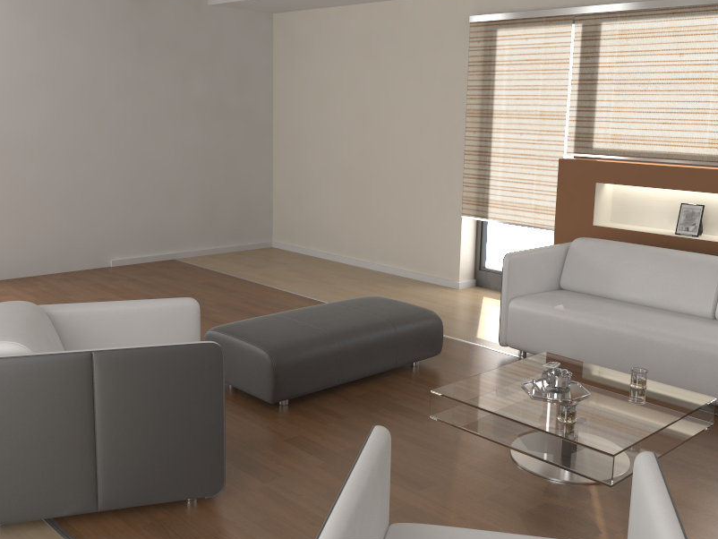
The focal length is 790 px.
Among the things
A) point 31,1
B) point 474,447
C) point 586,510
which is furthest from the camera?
point 31,1

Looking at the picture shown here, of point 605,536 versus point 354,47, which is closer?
point 605,536

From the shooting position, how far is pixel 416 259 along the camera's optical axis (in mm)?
7289

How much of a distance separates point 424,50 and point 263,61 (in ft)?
7.21

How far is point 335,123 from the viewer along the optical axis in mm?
7886

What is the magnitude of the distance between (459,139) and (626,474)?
419cm

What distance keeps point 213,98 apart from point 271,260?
1758 mm

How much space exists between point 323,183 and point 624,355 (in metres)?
4.36

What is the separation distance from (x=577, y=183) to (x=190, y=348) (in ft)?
12.4

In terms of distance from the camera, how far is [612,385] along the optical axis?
364 centimetres

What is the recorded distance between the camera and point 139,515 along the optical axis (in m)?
3.03

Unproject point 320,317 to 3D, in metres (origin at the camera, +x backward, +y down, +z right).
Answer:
(-4.54, 0.27, -0.22)

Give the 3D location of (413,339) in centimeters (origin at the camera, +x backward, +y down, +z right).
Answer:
(-462, 41, 32)

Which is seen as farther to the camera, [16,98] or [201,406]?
[16,98]

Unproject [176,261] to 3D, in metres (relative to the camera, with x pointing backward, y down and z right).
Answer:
(-7.91, -0.08, -1.80)

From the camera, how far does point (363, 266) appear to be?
307 inches

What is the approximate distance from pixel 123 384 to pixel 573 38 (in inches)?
183

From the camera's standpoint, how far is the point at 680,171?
17.2 feet

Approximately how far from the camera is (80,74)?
23.3ft

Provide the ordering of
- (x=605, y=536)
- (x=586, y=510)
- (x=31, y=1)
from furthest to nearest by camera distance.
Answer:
1. (x=31, y=1)
2. (x=586, y=510)
3. (x=605, y=536)

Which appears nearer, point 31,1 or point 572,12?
point 572,12

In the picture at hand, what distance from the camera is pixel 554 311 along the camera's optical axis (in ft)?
15.5

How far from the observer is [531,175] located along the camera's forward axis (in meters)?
6.24
